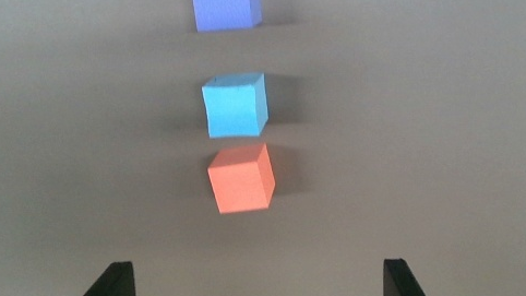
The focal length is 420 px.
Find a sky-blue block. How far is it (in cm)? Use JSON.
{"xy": [235, 97], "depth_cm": 46.5}
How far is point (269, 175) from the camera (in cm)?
53.3
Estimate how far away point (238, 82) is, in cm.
48.3
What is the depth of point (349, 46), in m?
0.495
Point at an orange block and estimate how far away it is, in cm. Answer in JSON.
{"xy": [242, 179], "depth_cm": 49.8}
